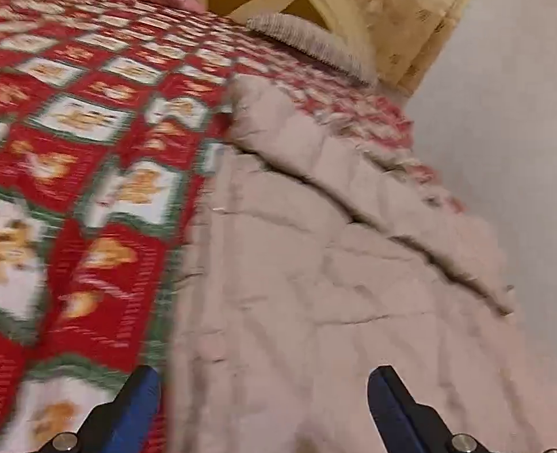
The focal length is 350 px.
Input: What's the camera depth reading for pixel (113, 442) in m? Leave out the unit.
Output: 0.063
Input: Could you estimate how far pixel (38, 426) is from the camera in m? Leave out the unit.
Output: 0.103
Input: Estimate the real-world distance between pixel (336, 447) and pixel (113, 442). Measure in m. Leave out the unit.
Output: 0.101
Input: Pixel (222, 445) further away than pixel (289, 217)?
Output: no
Input: Which sits closer to the camera, pixel (222, 6) or pixel (282, 399), in this frame?
Output: pixel (282, 399)
Input: Please tell me the depth of pixel (336, 447) as seen from the camera. Measure in m. Leave out the unit.
Output: 0.127
